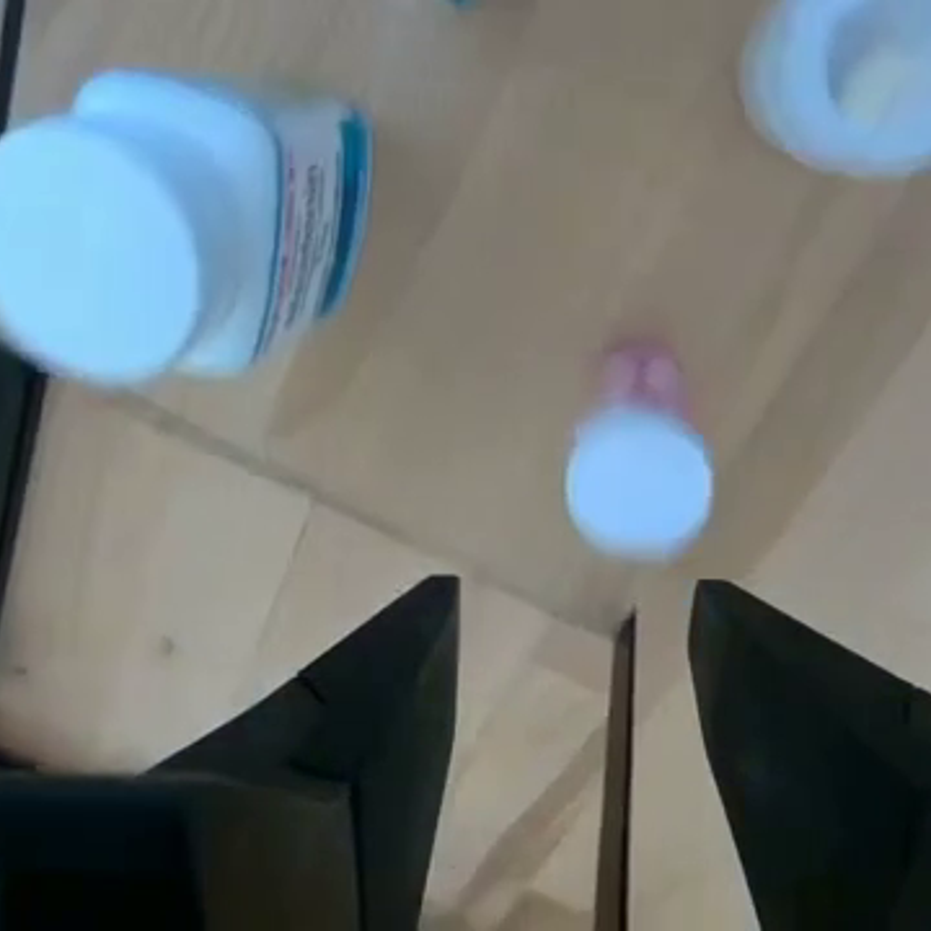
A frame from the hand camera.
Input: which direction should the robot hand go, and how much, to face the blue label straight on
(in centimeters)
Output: Left: 4.9 centimeters and up: 4.5 centimeters.
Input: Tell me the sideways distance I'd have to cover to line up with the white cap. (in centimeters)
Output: Right: 1.4 centimeters.
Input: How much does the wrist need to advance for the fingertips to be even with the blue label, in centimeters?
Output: 7.5 centimeters.
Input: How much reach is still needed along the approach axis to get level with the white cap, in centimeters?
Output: 4.3 centimeters.
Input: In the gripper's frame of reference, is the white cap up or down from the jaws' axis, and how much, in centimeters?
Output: Up: 0.5 centimeters.
